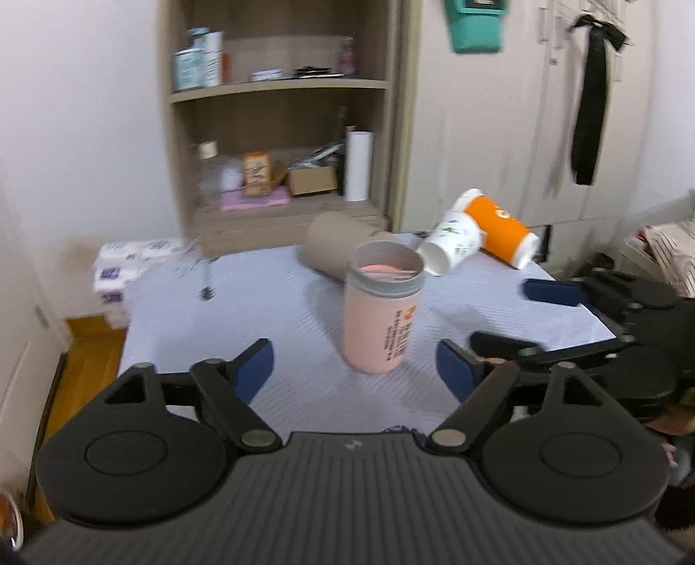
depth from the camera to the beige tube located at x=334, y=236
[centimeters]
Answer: 37.6 centimeters
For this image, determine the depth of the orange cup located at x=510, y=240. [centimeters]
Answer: 44.1 centimeters
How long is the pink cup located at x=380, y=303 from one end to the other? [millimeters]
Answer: 119 millimeters
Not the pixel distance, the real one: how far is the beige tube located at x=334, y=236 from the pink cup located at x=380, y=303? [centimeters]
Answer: 15.9 centimeters
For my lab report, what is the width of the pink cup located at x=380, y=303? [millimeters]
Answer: 56 millimeters
